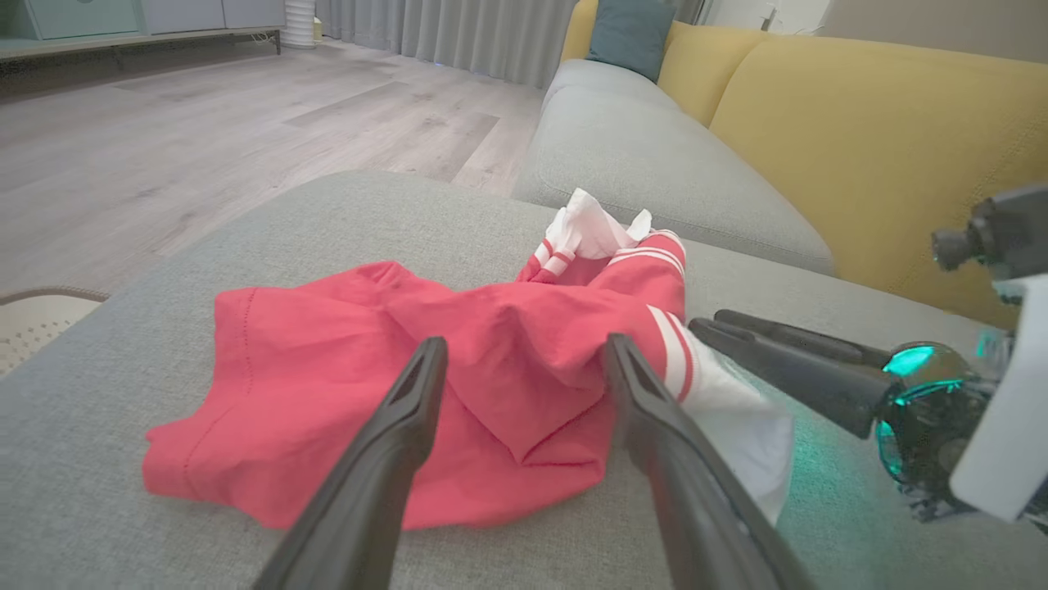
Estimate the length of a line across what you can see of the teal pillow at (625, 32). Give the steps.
Real size: about 42.7 cm
Opposite edges: (594, 25), (664, 43)
Apparent size = sqrt((664 - 594)^2 + (43 - 25)^2) = 72 px
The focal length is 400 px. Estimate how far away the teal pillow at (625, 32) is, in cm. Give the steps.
Depth = focal length * real size / apparent size = 400 * 42.7 / 72 = 237.2 cm
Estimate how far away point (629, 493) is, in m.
0.199
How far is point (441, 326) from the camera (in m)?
0.180
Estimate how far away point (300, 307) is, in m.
0.214
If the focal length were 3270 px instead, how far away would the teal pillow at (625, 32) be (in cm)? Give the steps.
Depth = focal length * real size / apparent size = 3270 * 42.7 / 72 = 1939.3 cm
